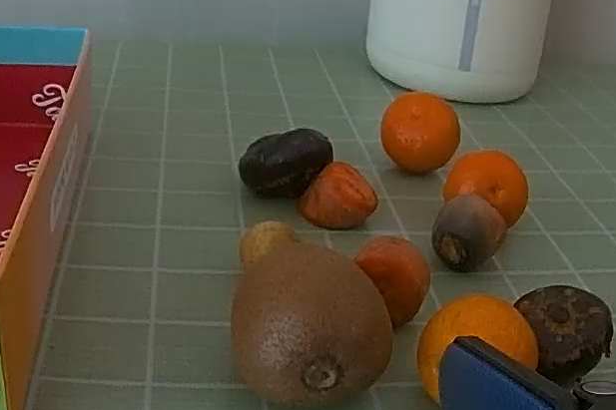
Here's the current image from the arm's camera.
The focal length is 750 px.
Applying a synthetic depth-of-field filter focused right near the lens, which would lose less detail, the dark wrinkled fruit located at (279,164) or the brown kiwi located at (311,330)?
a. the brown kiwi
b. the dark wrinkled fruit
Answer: a.
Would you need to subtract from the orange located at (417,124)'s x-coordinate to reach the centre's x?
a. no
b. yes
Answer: b.
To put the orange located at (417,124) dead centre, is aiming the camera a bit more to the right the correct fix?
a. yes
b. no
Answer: a.
